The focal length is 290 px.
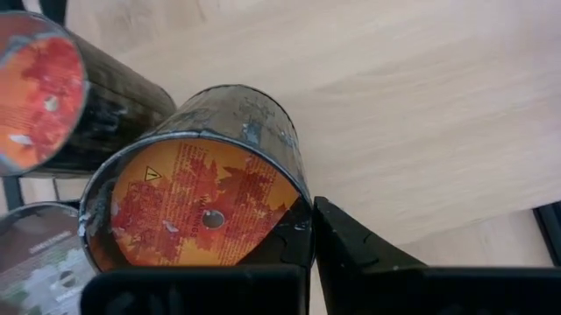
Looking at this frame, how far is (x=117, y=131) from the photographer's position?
145 millimetres

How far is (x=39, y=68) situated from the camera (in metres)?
0.15

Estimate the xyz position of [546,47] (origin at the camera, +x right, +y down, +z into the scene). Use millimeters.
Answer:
(173, -73, 185)

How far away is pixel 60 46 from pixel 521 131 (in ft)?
0.90

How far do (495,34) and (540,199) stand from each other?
112mm

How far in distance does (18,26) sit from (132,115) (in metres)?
0.07

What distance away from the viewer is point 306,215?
0.09m

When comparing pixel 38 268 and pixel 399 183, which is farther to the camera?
pixel 399 183

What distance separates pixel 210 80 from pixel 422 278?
200 mm

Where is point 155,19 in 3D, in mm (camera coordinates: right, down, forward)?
(-98, -108, 218)

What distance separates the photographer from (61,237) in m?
0.13

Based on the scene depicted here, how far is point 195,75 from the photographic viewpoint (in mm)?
210

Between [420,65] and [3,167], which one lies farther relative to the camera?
[420,65]

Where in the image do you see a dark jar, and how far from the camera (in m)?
(197, 197), 0.108 m

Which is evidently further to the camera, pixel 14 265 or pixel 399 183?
pixel 399 183

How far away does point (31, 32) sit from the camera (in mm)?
143

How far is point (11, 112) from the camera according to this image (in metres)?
0.15

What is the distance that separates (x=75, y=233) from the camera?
133 mm
